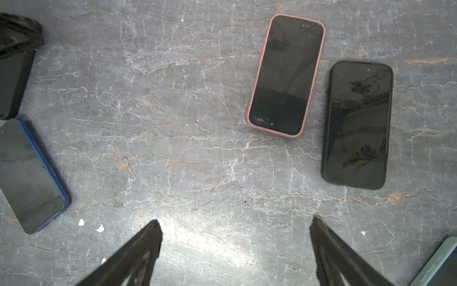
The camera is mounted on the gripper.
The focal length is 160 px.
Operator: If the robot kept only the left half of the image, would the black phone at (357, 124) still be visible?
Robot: no
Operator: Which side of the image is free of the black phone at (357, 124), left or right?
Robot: left
